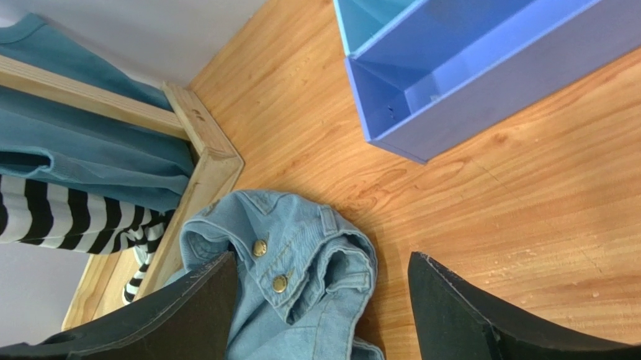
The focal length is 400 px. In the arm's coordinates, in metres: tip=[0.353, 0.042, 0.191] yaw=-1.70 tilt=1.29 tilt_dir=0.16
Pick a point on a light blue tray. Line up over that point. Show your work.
Light blue tray: pixel (508, 82)
Going straight down, the gripper lands at: (503, 292)
Offset right in the image ≈ 0.039 m
Offset up in the image ≈ 0.119 m
Image right, in the arm's axes = (cos(yaw), sin(yaw)) = (cos(-1.70), sin(-1.70)) = (-0.129, -0.992)
Image up, in the arm's axes = (-sin(yaw), cos(yaw)) = (0.992, -0.129)
Move = offset right × image right + offset up × image up = 0.039 × (-0.129, -0.992) + 0.119 × (0.992, -0.129) = (0.113, -0.054) m
New position = tip + move = (0.353, 0.042) + (0.113, -0.054) = (0.466, -0.012) m
Length of the move = √(0.113² + (-0.054)²) = 0.125 m
Lined up already (within 0.02 m)? 0.125 ≥ 0.02, so no
